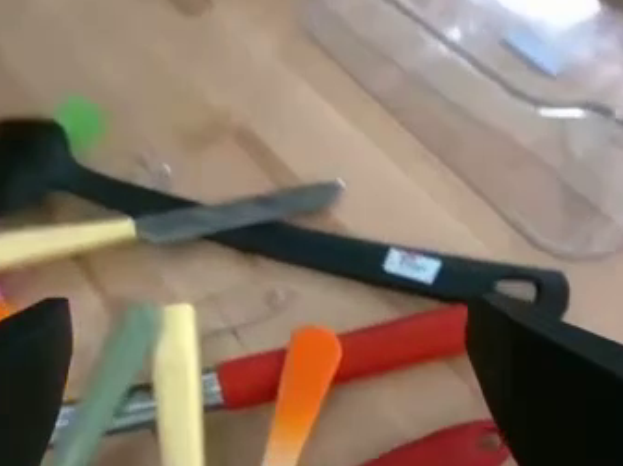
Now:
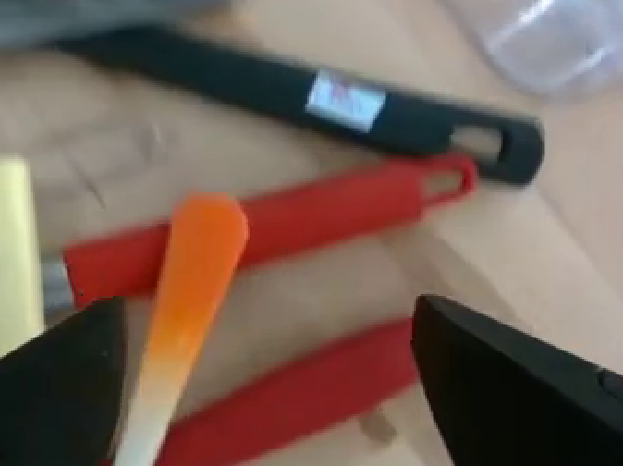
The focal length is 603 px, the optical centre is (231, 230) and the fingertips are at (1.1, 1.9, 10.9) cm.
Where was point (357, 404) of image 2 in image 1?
out of view
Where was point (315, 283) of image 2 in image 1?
[398, 395]
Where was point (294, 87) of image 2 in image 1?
[373, 257]
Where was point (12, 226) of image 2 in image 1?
[184, 345]
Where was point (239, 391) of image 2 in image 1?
out of view
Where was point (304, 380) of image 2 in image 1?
out of view
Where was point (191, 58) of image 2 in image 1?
[299, 241]
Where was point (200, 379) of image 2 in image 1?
[311, 465]
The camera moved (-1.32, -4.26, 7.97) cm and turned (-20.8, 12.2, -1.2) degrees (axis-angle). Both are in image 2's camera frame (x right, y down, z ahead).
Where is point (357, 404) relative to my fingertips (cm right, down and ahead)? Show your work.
In image 1: out of view, so can't triangulate
Depth by eye ≈ 17.9 cm
Right of the camera = (x - centre x) × depth / focal length = (357 - 231) × 17.9 / 603 = 3.7 cm
Down from the camera = (y - centre y) × depth / focal length = (404 - 230) × 17.9 / 603 = 5.2 cm
Offset = (right, down, depth) - fingertips = (3.7, 5.2, 17.9) - (1.1, 1.9, 10.9) = (2.6, 3.3, 7.0) cm
Would closing now pinch that exact spot? no
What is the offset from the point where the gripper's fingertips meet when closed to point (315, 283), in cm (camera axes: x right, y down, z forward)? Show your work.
In image 1: (398, 395)
Lens distortion: small
Corrected for the turn = (398, 395) rotated by (20.8, -12.2, 1.2) degrees = (260, 171)
Shift in y = 171 - 283 = -112 px
Pixels from centre = 171 - 230 = -59 px
Depth = (focal length × move down - pixels from centre × move ahead) / shift = (603 × (-4.26) - (-59) × 7.97) / (-112) = (-2568.78 - (-470.23)) / (-112) = -2098.55 / (-112) = 18.7 cm
Right of the camera = (x - centre x) × depth / focal length = (315 - 231) × 18.7 / 603 = 2.6 cm
Down from the camera = (y - centre y) × depth / focal length = (283 - 230) × 18.7 / 603 = 1.6 cm
Offset = (right, down, depth) - fingertips = (2.6, 1.6, 18.7) - (1.1, 1.9, 10.9) = (1.5, -0.3, 7.8) cm
Would closing now pinch that exact spot? no
